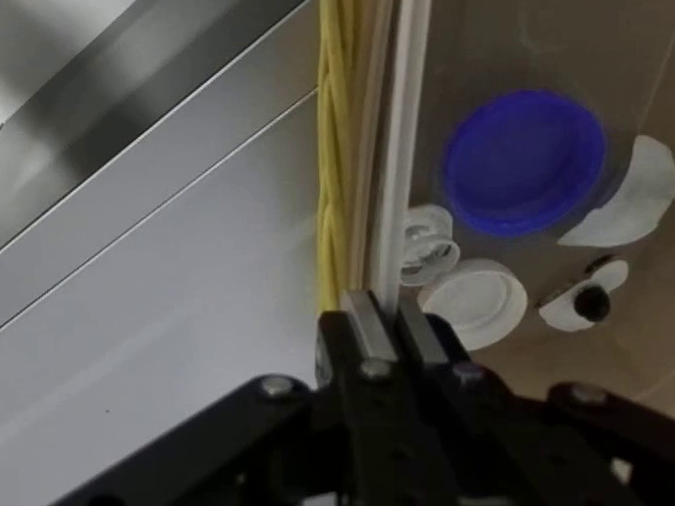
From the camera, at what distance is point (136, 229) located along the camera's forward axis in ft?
0.783

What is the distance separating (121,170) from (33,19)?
26.3cm

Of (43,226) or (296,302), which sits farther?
(296,302)

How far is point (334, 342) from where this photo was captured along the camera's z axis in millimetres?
147

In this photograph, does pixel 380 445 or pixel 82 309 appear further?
pixel 82 309

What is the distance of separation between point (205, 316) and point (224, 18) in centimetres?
11.2

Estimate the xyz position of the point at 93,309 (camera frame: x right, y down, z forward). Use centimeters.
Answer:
(-9.4, 2.2, 25.4)

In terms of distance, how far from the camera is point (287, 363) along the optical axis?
28.7cm

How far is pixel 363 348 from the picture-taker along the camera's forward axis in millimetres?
145

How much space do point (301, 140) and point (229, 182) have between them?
0.028 m

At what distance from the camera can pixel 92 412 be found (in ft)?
0.927

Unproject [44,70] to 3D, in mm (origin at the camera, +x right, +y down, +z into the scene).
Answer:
(-197, -124, 441)

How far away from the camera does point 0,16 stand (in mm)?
418

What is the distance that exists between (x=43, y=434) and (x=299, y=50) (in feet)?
0.649

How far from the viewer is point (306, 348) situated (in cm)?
28.4

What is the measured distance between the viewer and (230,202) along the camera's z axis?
23.9 centimetres

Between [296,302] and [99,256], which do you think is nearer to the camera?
[99,256]

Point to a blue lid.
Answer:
[525,161]

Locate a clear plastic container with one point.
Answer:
(405, 124)
